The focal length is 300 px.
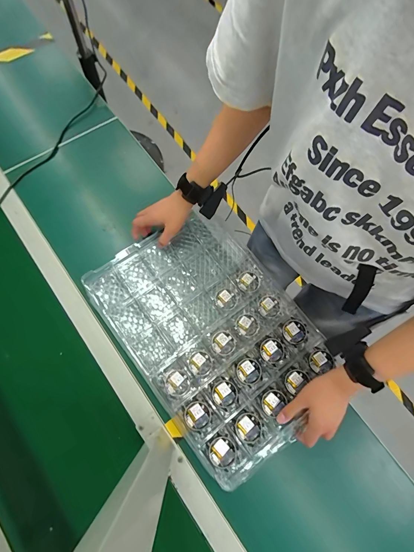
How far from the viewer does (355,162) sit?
0.905ft

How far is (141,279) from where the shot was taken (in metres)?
0.595

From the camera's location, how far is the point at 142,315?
0.572 meters

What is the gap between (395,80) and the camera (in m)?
0.213

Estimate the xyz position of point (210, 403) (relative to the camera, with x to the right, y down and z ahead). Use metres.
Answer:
(0.006, 0.223, 0.520)

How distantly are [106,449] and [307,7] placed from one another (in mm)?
650

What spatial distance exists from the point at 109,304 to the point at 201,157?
1.037ft

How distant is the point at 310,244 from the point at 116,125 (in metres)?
0.606

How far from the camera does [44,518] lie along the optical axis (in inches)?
18.84

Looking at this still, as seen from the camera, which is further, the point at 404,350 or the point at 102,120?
the point at 102,120

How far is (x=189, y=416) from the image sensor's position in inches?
19.91

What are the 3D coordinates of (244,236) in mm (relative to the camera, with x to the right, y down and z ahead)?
(159, -168, 1252)

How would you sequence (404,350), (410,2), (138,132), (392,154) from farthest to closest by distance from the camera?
(138,132) > (404,350) > (392,154) > (410,2)

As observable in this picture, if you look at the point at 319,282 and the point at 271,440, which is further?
the point at 319,282

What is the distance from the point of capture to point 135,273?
60.5cm

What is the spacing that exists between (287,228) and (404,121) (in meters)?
0.305

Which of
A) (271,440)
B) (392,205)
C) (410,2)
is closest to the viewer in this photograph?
(410,2)

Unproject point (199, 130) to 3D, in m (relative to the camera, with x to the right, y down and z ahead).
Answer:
(-0.057, -1.091, 2.236)

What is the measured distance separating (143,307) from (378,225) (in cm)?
41.4

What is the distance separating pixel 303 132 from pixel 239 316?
361 mm

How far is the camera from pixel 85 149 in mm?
757

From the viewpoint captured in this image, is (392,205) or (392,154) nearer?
(392,154)

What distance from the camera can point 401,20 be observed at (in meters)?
0.188
